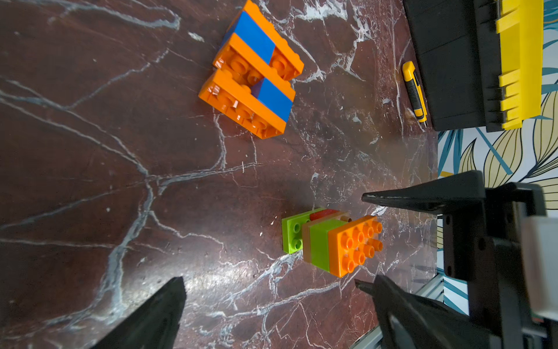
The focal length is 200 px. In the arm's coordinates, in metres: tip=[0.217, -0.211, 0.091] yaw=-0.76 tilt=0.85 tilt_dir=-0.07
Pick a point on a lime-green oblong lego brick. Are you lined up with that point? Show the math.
Lime-green oblong lego brick: pixel (291, 222)
Going straight down, the gripper lands at: (212, 245)
Offset right in the picture ≈ 0.074 m
Offset up in the picture ≈ 0.009 m
Picture right, in the arm's axes = (cos(yaw), sin(yaw)) = (cos(-0.76), sin(-0.76)) = (0.725, -0.689)
Picture up, in the arm's axes = (-sin(yaw), cos(yaw)) = (0.689, 0.725)
Move = offset right · picture right + offset up · picture up = 0.074 · (0.725, -0.689) + 0.009 · (0.689, 0.725) = (0.060, -0.044) m
Target = tip + move = (0.217, -0.211) + (0.060, -0.044) = (0.277, -0.255) m
Distance to move = √(0.060² + (-0.044)²) = 0.074 m
Lined up (within 0.02 m)? 0.074 ≥ 0.02, so no
